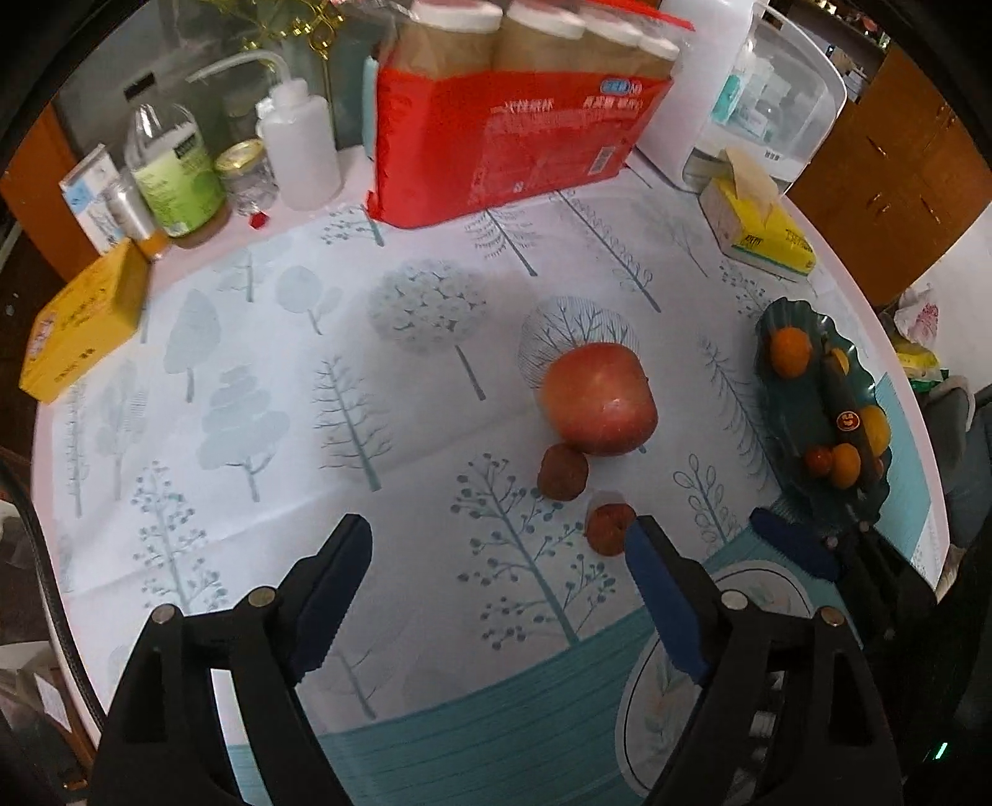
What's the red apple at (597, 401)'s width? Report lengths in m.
0.06 m

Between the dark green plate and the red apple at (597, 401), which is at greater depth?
The dark green plate

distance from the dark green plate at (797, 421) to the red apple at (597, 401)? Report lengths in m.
0.23 m

